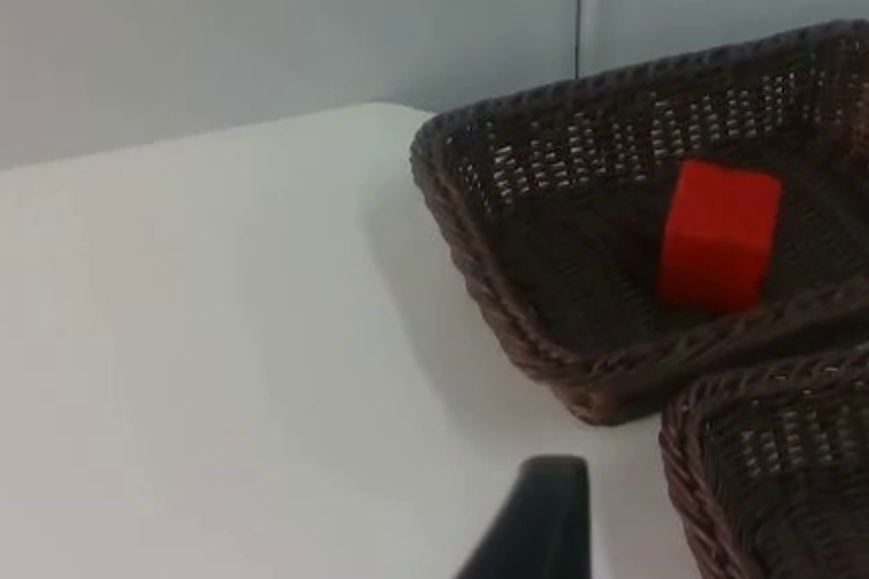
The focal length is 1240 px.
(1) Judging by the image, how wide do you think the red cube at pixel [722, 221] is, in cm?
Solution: ~4.8cm
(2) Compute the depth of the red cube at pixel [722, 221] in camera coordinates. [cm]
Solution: ~56.9cm
